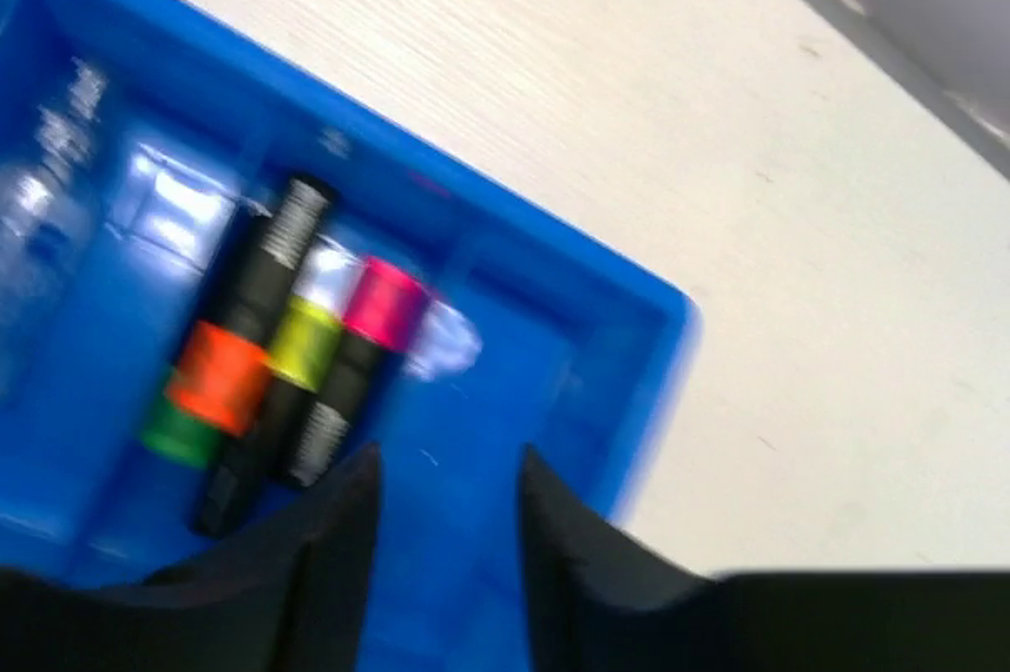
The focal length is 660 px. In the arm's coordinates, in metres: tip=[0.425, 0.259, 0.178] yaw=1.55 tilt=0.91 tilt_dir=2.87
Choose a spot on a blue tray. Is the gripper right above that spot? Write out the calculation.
Blue tray: at (52, 492)
Where the gripper would land: (361, 418)
Gap right in the picture ≈ -0.121 m
Gap up in the picture ≈ -0.030 m
Picture right, in the arm's axes = (cos(yaw), sin(yaw)) = (cos(1.55), sin(1.55)) = (0.021, 1.000)
Picture up, in the arm's axes = (-sin(yaw), cos(yaw)) = (-1.000, 0.021)
Move = gap right × picture right + gap up × picture up = -0.121 × (0.021, 1.000) + (-0.030) × (-1.000, 0.021) = (0.027, -0.122) m
Target = tip + move = (0.425, 0.259) + (0.027, -0.122) = (0.452, 0.137) m
Length of the move = √(0.027² + (-0.122)²) = 0.125 m
Lined up (within 0.02 m)? 0.125 ≥ 0.02, so no
